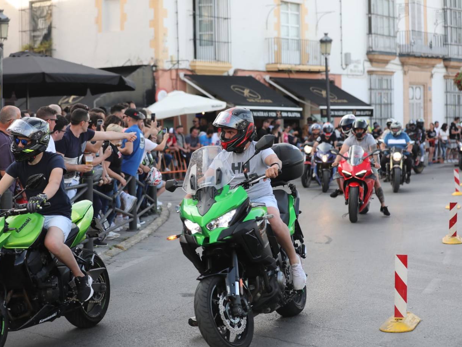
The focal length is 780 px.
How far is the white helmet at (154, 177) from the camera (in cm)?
1227.3
